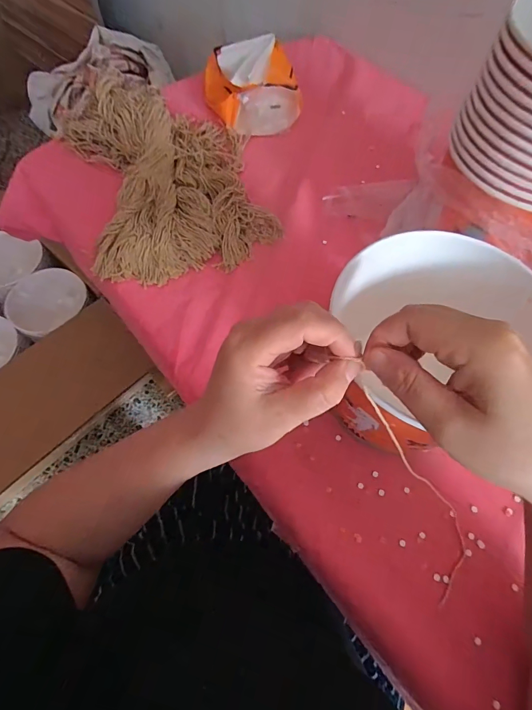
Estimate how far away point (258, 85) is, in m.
0.490
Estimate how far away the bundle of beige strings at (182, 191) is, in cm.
46.3
